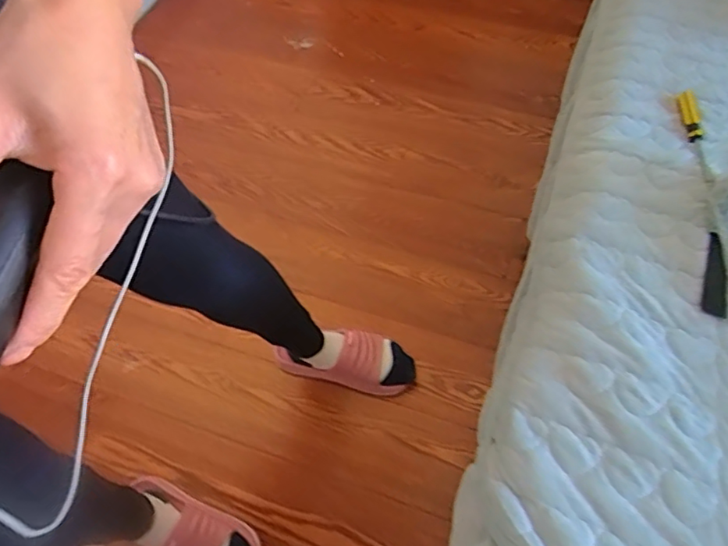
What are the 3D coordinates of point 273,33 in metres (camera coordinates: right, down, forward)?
(-0.230, -0.614, 1.432)

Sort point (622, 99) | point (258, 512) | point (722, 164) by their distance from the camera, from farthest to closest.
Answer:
point (258, 512), point (622, 99), point (722, 164)

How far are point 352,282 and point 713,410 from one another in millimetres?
706

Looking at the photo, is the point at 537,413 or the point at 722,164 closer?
the point at 537,413

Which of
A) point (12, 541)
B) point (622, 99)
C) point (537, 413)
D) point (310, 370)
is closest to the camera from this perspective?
point (537, 413)

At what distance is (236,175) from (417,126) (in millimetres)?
421

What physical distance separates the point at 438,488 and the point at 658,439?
0.501m

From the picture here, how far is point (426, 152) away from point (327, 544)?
814mm

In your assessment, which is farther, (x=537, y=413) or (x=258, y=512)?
(x=258, y=512)

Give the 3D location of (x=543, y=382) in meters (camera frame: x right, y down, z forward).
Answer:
(0.154, 0.094, 0.460)

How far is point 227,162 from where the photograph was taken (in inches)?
48.42

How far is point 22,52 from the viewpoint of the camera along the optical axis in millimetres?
215

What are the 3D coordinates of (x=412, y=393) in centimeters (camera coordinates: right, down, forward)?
(8.4, 20.8, 93.9)

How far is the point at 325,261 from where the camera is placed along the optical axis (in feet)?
3.585

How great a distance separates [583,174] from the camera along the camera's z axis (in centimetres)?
59.5

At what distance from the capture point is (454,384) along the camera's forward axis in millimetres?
933

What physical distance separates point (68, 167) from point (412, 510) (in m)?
0.778

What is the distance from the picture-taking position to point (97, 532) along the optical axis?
76.6 centimetres

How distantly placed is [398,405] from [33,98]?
2.610ft

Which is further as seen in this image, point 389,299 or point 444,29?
point 444,29

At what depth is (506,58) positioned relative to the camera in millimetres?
1298

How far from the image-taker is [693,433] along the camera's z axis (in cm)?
41.9

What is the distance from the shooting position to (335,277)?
107.0 centimetres
